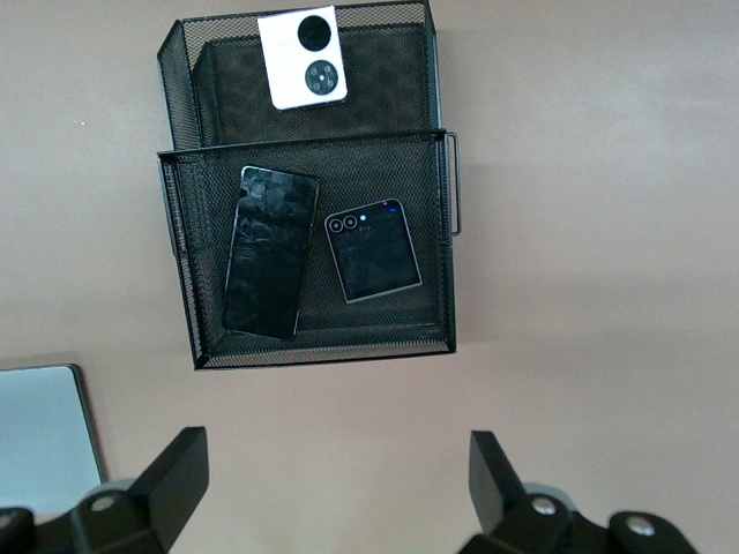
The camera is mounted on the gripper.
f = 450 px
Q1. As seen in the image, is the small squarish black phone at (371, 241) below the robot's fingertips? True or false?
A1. False.

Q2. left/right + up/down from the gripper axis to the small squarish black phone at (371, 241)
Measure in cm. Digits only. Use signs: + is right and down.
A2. (1.2, -6.5)

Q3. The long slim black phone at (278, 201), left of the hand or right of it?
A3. left

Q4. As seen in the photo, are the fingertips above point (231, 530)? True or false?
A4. True.

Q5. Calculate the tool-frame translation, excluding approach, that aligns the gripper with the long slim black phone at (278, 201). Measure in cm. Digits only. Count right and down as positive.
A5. (-7.0, -10.1)

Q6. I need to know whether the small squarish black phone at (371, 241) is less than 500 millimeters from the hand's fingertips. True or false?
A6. True.

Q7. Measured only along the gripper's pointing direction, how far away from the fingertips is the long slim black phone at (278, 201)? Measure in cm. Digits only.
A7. 24.8

